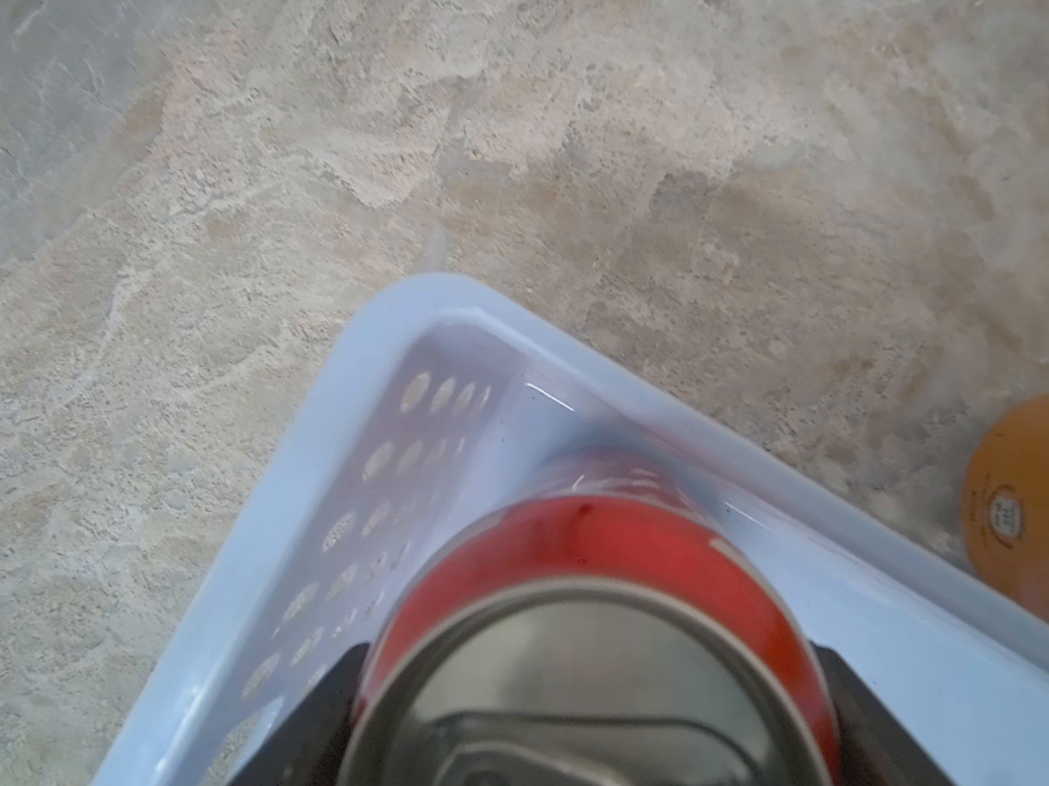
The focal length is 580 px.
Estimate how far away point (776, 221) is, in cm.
18.5
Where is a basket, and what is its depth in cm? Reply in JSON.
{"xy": [338, 548], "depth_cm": 11.9}
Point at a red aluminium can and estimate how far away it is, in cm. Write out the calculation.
Location: (590, 681)
Endpoints: (378, 638), (804, 638)
Span in pixels = 804 − 378 = 426 px
Actual span ≈ 5.2 cm
Depth = focal length × actual span / span in pixels = 580 × 5.2 / 426 = 7.1 cm
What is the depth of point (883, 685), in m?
0.168
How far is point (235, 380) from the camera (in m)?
0.193
